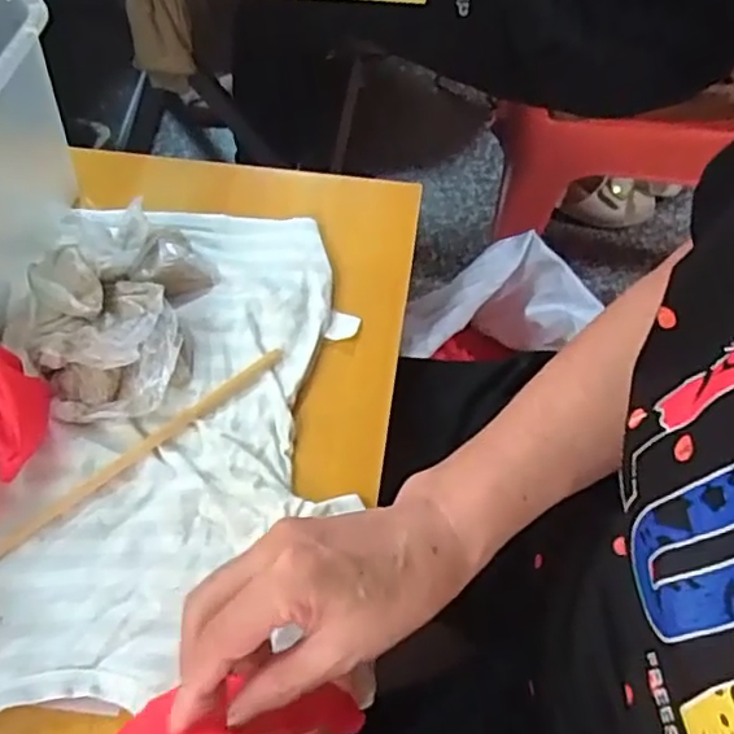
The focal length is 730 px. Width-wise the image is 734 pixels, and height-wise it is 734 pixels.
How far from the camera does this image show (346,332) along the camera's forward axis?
0.477m

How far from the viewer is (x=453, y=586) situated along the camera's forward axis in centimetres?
34.5

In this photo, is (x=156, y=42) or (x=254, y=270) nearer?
(x=254, y=270)

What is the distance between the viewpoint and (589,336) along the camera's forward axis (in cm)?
41.3

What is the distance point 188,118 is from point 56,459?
0.935 metres

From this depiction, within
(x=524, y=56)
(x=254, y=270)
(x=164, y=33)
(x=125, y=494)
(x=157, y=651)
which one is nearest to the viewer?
(x=157, y=651)

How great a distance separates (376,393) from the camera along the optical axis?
46.4 centimetres

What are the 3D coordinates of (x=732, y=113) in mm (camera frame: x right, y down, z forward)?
(400, -279, 786)

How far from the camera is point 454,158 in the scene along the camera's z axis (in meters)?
1.177

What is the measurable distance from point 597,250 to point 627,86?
422mm

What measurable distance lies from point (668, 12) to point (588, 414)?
1.459ft

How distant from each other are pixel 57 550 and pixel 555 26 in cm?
57.0

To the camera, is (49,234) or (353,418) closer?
(353,418)

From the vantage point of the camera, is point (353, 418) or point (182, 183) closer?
point (353, 418)

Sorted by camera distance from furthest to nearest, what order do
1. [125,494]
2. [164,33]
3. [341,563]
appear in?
[164,33]
[125,494]
[341,563]

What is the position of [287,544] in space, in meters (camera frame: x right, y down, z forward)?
(-0.034, 0.074, 0.319)

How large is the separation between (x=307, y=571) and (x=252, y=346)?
19.2 cm

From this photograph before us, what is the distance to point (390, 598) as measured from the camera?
1.066 feet

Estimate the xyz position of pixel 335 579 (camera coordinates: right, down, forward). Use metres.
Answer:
(-0.013, 0.088, 0.315)

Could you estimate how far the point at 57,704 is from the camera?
15.07 inches

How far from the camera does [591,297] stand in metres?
0.886

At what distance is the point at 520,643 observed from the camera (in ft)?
1.419

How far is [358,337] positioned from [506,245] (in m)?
0.453
